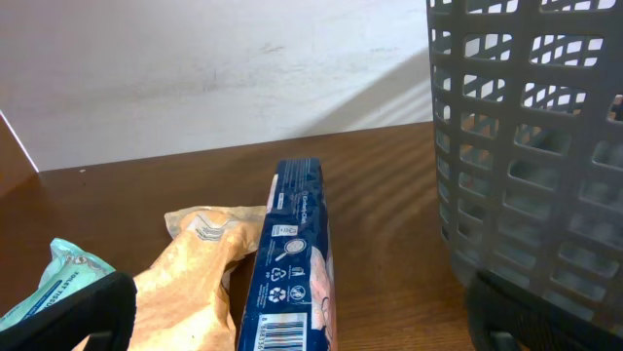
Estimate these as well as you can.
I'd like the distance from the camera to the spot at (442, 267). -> 31.0 centimetres
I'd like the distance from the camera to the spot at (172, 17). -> 52.0 centimetres
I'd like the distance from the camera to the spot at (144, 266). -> 36.1 centimetres
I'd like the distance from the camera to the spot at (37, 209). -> 50.8 centimetres
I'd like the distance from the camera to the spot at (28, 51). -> 54.0 centimetres
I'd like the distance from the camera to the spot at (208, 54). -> 55.0 centimetres
